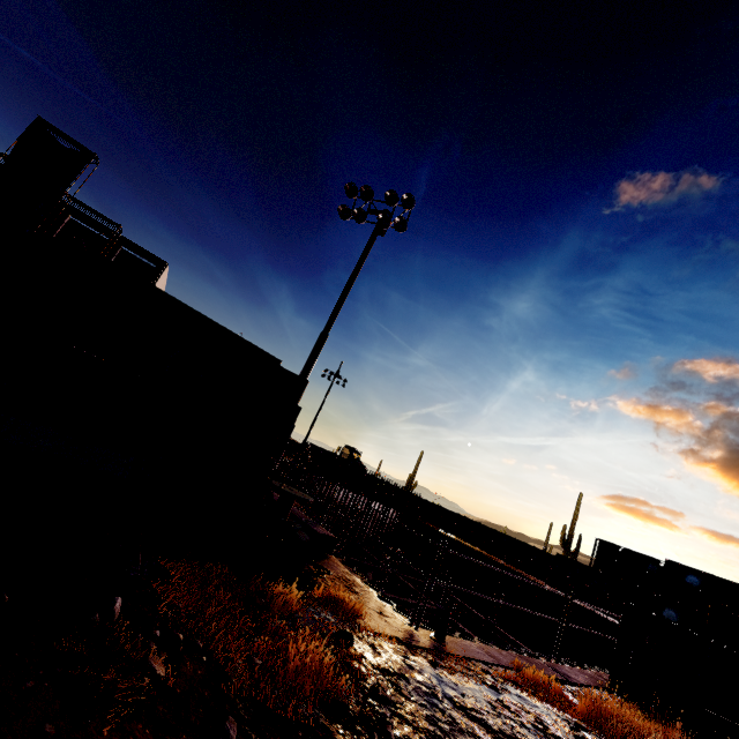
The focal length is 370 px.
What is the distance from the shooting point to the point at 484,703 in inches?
173

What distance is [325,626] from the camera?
14.1ft

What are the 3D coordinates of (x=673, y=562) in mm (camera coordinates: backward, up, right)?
(-25891, -13552, 21319)

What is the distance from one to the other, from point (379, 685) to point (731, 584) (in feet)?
104

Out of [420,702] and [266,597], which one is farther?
[266,597]

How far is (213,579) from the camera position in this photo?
432cm

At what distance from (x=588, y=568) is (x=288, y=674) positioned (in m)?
32.2

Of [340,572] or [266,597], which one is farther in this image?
[340,572]

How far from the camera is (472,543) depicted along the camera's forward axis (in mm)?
36031

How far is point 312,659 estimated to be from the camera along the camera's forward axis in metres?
3.28

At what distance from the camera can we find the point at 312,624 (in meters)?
4.23

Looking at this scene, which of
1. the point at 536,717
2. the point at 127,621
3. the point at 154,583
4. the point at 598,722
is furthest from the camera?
the point at 598,722

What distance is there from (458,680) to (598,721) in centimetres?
184

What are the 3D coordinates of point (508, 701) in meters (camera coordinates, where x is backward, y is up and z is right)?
(-4.73, -4.25, 1.78)

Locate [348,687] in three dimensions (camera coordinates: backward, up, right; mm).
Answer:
(-3285, -2828, -190)

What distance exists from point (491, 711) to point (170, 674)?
3746mm

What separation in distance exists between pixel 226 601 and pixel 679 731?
7.22 m

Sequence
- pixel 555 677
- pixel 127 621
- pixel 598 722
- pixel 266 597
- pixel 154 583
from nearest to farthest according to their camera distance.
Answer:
pixel 127 621
pixel 154 583
pixel 266 597
pixel 598 722
pixel 555 677

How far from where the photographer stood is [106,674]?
2.36 m

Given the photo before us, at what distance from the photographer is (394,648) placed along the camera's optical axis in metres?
4.78

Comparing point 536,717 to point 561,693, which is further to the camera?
point 561,693

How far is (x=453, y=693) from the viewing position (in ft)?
14.0

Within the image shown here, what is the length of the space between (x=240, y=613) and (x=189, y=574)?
2.53 feet
